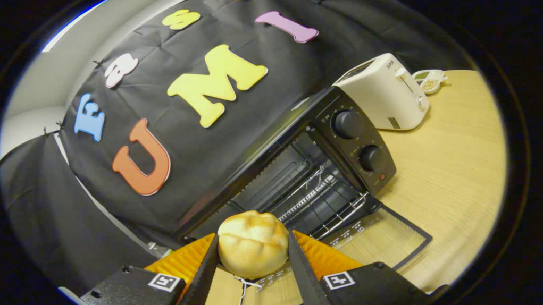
Input: Where along the depth axis is the surface at x=340, y=241, counting from the camera? No need to be exact.
Output: 22 cm.
Input: How far off is the bun near x=252, y=243 from whoever took this picture? No need to be exact.
Output: 11 cm.
Input: How much depth separates the open toaster oven near x=313, y=175 from the surface at x=134, y=66? No need to be exact.
Output: 23 cm.
Input: which one is more distant the surface at x=127, y=219 or the surface at x=376, y=143
Output: The surface at x=127, y=219.
Input: please estimate depth for the surface at x=264, y=160
No need to be exact.
Output: 19 cm.
Input: What is the depth value of the surface at x=265, y=84? No need to be exact.
Output: 60 cm.
Input: What is the direct line distance between the open toaster oven near x=313, y=175 and the surface at x=150, y=251? No need to be exact.
Output: 84 cm.
Input: Distance of the surface at x=127, y=219 relative to the bun near x=252, y=243? No need to be exact.
Output: 89 cm.
